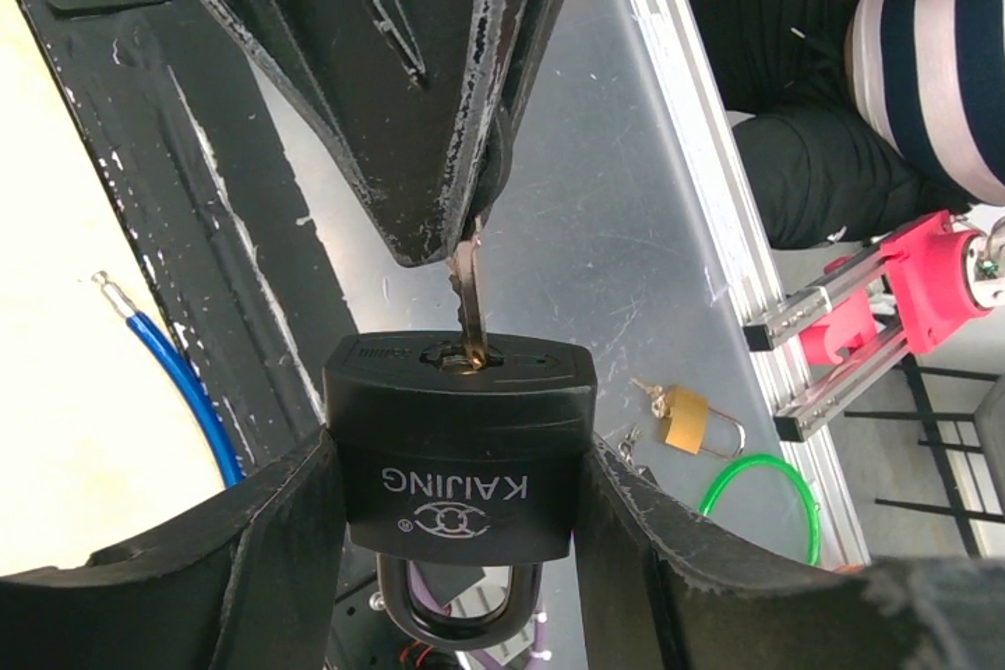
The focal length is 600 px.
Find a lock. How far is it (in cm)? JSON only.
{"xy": [461, 438], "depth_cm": 11.8}
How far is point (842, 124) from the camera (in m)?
0.760
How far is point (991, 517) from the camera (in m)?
2.008
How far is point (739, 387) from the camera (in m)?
0.636
